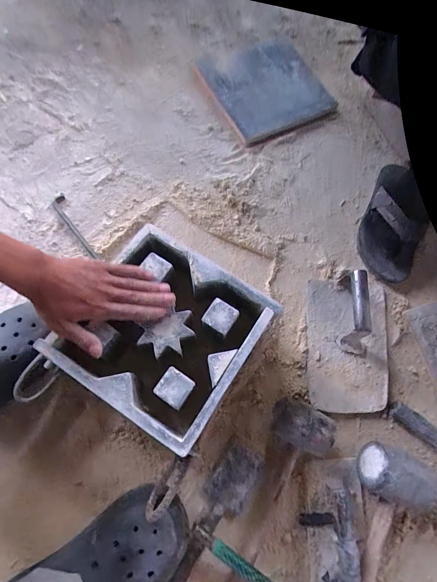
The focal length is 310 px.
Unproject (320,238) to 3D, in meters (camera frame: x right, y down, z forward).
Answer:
(0.205, -0.106, 0.621)

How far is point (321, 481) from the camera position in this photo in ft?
1.564

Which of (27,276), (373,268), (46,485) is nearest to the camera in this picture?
(27,276)

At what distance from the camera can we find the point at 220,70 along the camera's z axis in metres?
0.787

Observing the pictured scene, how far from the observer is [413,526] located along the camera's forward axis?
47.2 centimetres

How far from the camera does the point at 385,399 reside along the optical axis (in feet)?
1.668

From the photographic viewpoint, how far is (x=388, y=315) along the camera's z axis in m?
0.566

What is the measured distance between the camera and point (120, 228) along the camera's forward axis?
598 millimetres

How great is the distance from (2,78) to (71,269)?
1.929ft

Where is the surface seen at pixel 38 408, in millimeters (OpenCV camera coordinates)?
(-276, 180, 473)

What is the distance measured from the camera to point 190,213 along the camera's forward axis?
24.30 inches

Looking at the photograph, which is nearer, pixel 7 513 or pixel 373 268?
pixel 7 513

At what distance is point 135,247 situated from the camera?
450mm

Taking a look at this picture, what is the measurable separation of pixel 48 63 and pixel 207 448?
0.890 metres

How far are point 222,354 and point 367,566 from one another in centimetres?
36.9

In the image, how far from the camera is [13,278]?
1.134 feet

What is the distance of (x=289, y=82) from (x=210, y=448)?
82.6 cm

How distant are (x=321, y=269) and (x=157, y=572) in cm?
52.2

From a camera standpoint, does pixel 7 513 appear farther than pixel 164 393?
Yes

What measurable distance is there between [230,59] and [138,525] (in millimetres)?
985

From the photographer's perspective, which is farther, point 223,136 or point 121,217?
point 223,136

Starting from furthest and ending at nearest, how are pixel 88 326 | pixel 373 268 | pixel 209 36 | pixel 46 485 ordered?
1. pixel 209 36
2. pixel 373 268
3. pixel 46 485
4. pixel 88 326

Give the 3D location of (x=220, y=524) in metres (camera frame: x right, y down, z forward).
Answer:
(0.003, 0.347, 0.458)
